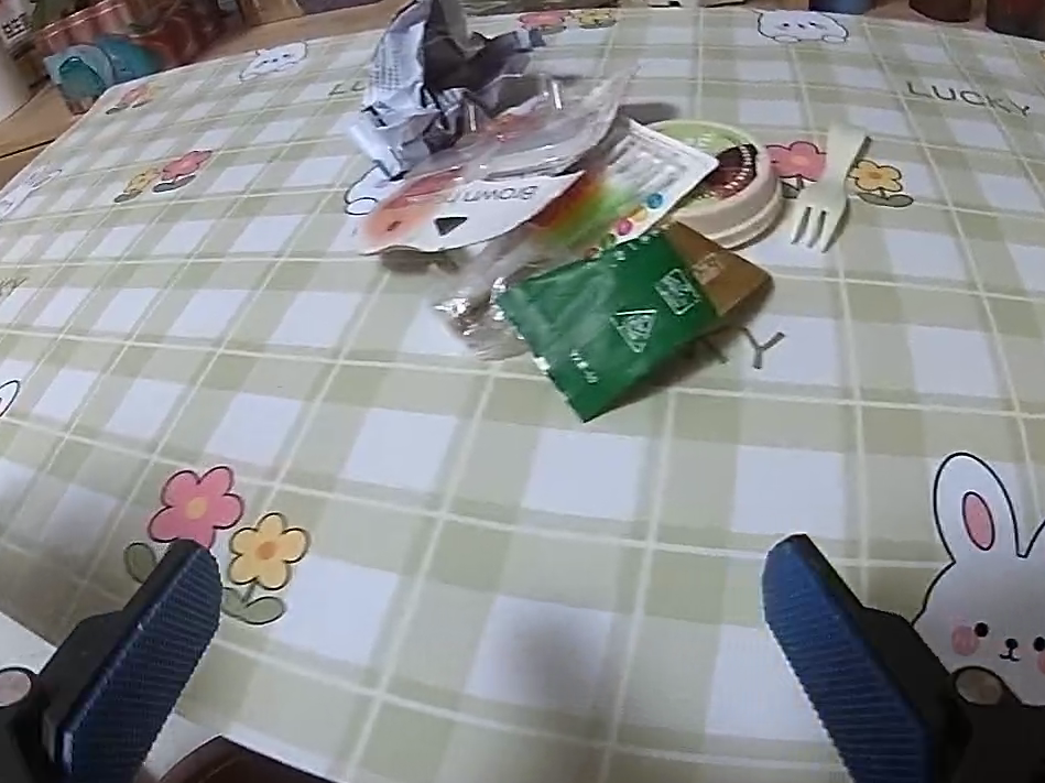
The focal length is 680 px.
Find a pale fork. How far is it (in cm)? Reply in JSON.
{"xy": [814, 220], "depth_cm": 26.7}
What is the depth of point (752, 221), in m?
0.27
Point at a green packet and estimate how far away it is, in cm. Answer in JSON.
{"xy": [606, 321], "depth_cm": 22.4}
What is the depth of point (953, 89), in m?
0.34
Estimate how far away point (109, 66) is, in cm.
71.8
